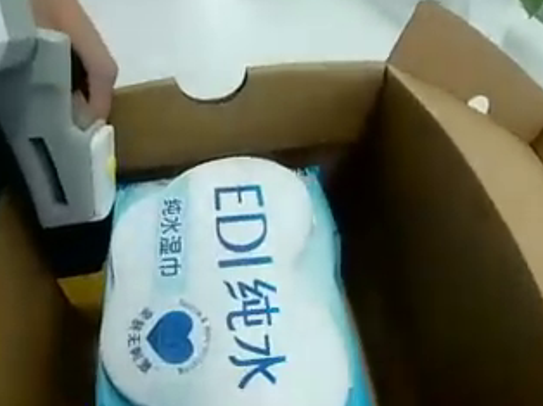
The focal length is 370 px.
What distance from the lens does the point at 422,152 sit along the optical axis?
0.129m

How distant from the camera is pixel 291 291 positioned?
10.6 cm

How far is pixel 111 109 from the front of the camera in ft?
0.428

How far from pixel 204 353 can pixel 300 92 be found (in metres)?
0.105

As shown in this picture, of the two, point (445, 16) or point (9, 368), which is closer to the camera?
point (9, 368)

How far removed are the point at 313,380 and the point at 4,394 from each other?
0.087 m

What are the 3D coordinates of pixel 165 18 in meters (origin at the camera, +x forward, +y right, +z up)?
(0.411, -0.125, 0.242)

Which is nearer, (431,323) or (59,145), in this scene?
(59,145)

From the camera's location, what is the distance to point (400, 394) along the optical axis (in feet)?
0.435

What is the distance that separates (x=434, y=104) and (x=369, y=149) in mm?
41

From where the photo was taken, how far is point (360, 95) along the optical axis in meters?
0.151

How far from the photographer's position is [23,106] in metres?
0.085

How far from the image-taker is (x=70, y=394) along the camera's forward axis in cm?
10.7

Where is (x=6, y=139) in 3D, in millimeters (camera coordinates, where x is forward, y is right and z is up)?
(90, -81, 23)

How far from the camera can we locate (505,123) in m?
0.189

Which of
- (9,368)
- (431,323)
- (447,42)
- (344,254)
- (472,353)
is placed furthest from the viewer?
(344,254)

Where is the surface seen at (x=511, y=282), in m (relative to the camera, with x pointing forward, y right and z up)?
(0.089, 0.071, -0.020)

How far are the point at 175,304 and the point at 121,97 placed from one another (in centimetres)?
8.2

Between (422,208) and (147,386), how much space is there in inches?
4.40

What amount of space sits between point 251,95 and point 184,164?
42mm

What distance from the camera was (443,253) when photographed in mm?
119

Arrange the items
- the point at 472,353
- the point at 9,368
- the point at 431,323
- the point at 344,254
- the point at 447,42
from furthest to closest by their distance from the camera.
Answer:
the point at 344,254 → the point at 447,42 → the point at 431,323 → the point at 472,353 → the point at 9,368
